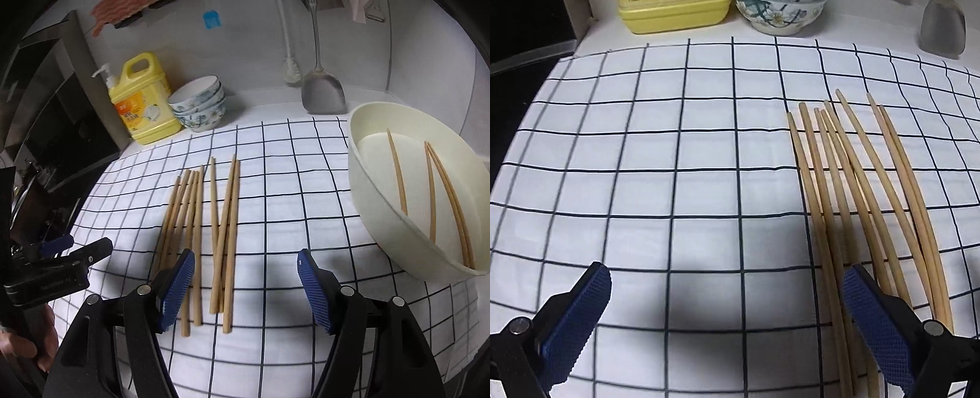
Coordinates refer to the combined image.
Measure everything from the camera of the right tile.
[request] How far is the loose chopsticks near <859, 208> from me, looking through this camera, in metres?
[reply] Somewhere near 0.207 metres.
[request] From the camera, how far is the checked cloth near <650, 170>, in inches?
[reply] Somewhere near 8.7 inches.
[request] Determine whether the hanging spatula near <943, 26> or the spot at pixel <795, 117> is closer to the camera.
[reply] The nearer one is the spot at pixel <795, 117>.
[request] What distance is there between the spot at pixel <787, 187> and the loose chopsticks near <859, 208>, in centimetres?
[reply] Best guess: 5.8 centimetres.
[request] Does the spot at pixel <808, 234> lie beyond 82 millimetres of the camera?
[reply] yes
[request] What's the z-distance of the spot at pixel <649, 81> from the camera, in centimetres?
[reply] It's roughly 26.3 centimetres from the lens.
